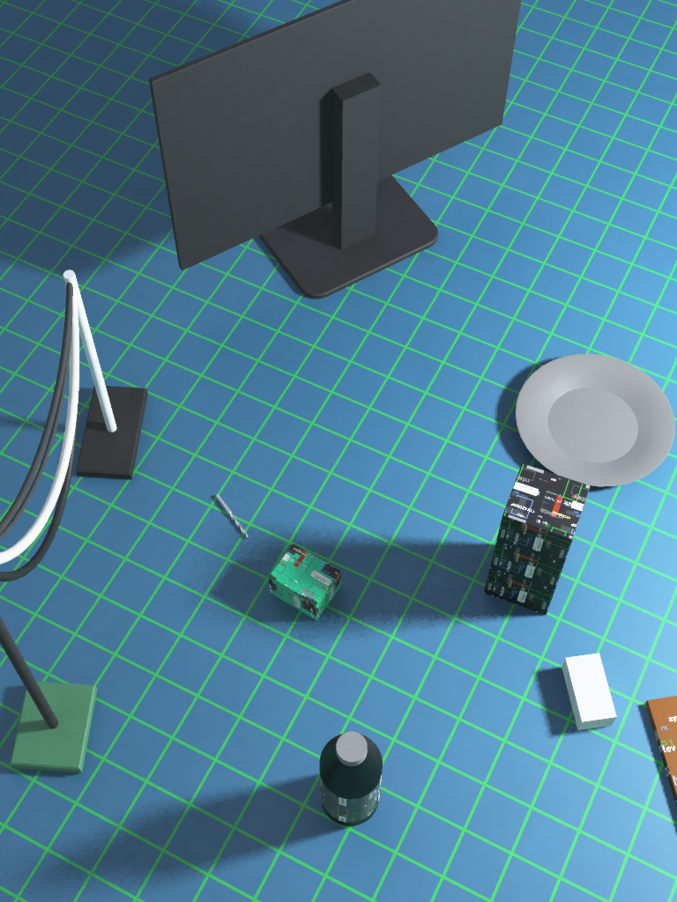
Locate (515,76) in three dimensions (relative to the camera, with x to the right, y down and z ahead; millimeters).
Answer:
(273, -579, 1928)

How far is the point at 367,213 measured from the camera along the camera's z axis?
5.573 ft

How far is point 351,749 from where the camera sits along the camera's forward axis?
119.8 cm

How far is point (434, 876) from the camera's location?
4.257 feet

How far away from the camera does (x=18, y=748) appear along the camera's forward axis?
1.352 m

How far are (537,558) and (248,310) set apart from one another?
0.566m

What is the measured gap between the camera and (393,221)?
69.21 inches

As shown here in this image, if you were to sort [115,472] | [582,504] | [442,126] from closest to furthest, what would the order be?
1. [582,504]
2. [115,472]
3. [442,126]

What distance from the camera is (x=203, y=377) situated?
5.342 feet

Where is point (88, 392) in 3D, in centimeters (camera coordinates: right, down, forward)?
(-32.3, -7.6, 161.5)

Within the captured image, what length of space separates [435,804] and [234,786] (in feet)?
0.708

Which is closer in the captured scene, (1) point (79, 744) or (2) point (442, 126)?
(1) point (79, 744)

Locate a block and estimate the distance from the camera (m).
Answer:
(589, 691), 1.375 m

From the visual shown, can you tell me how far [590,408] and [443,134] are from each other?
1.412 feet

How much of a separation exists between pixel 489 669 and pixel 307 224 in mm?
695

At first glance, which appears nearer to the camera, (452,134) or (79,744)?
(79,744)

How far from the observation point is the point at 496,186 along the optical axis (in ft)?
5.930

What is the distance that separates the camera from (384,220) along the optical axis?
5.770 ft
